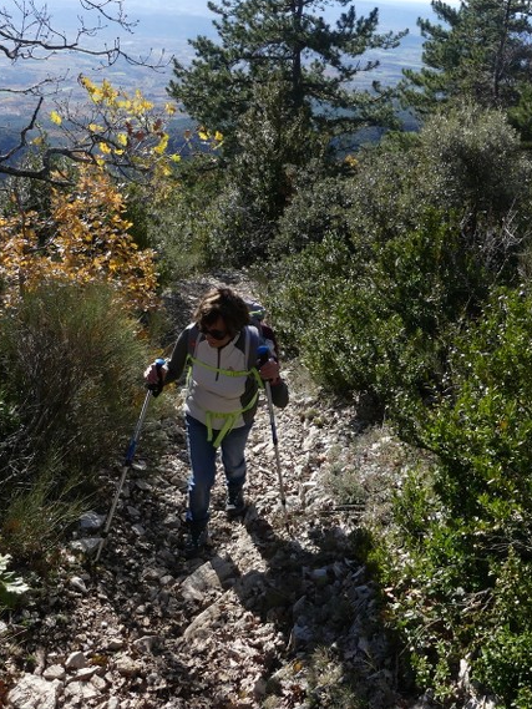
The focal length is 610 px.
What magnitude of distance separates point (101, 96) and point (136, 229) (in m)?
2.95

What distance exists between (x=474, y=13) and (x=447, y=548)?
27478 mm

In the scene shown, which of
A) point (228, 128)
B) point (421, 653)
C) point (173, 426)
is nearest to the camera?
point (421, 653)

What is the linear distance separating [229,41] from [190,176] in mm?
4989

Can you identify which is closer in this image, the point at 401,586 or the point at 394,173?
the point at 401,586

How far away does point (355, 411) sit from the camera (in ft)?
19.7

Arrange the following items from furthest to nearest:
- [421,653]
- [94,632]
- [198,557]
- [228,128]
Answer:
1. [228,128]
2. [198,557]
3. [94,632]
4. [421,653]

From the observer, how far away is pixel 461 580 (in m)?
3.04

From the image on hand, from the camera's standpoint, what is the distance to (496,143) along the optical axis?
348 inches

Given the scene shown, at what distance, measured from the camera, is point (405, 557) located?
12.0 ft

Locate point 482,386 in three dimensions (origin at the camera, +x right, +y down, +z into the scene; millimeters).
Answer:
(1249, 182, 3548)

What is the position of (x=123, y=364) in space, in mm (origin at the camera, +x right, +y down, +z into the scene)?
(-1336, 87, 5774)

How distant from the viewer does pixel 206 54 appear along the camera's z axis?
21.3 metres

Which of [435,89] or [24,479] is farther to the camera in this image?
[435,89]

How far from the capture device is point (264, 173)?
13.5 m

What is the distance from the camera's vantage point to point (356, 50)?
20.7 meters

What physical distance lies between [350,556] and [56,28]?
5.46 meters

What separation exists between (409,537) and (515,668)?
2.92ft

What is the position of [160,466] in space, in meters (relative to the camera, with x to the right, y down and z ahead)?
(-0.95, 1.00, 5.58)

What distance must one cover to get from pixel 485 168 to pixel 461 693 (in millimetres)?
7721

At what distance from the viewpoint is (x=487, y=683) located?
2634 millimetres

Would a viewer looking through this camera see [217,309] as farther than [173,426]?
No

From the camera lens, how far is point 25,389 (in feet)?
15.2
